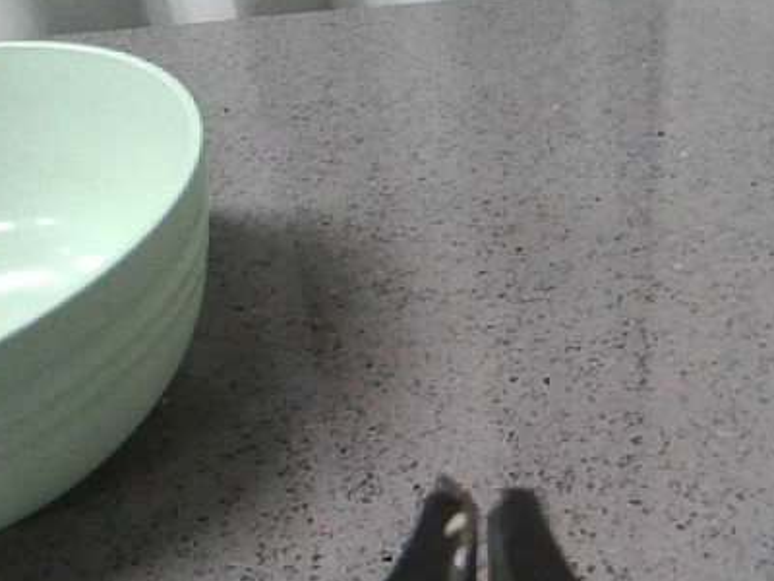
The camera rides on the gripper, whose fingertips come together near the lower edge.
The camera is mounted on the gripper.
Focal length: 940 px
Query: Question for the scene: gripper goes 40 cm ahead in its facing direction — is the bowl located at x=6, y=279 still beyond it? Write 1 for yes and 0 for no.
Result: 0
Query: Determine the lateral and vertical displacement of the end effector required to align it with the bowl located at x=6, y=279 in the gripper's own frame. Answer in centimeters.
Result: left: 17.4 cm; down: 4.8 cm
